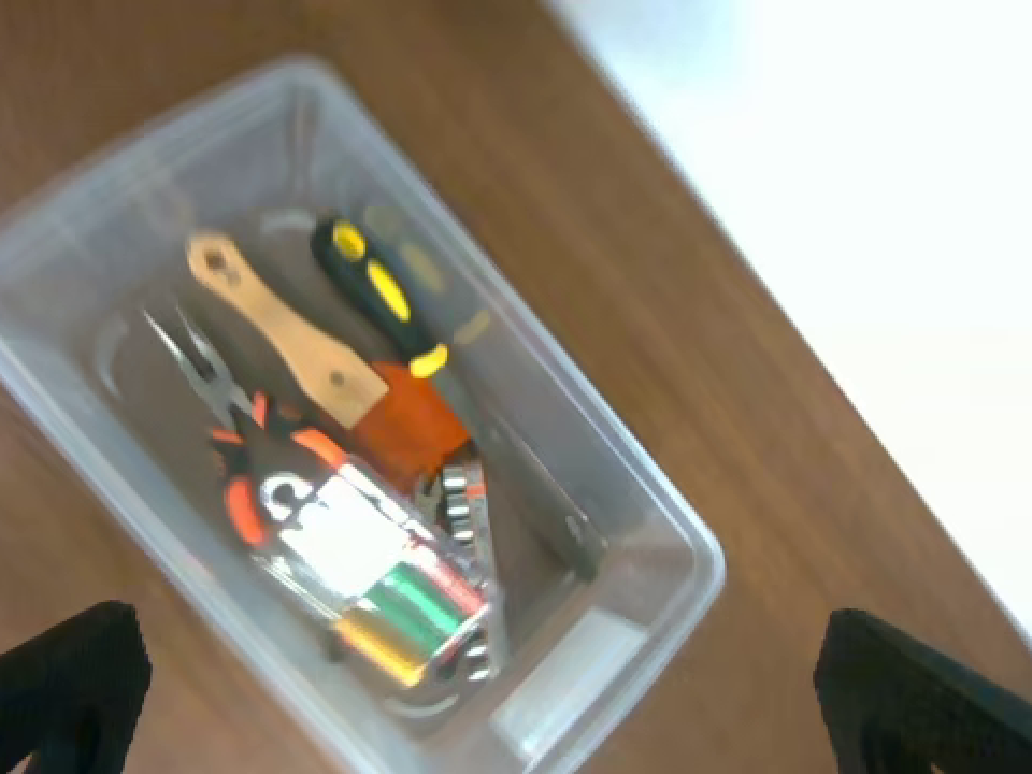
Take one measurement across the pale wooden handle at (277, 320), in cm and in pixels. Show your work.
True size ~ 13.3 cm
Edge pixels: (193, 236), (368, 411)
Size in the image = sqrt((368 - 193)**2 + (411 - 236)**2) = 247 px
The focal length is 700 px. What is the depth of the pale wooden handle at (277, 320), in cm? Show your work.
Depth = focal length * true size / size in the image = 700 * 13.3 / 247 = 37.7 cm
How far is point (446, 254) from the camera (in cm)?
34.7
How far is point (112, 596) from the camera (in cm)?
34.5
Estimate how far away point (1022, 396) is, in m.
0.382
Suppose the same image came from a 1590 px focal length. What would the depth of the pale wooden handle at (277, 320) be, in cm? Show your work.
Depth = focal length * true size / size in the image = 1590 * 13.3 / 247 = 85.6 cm
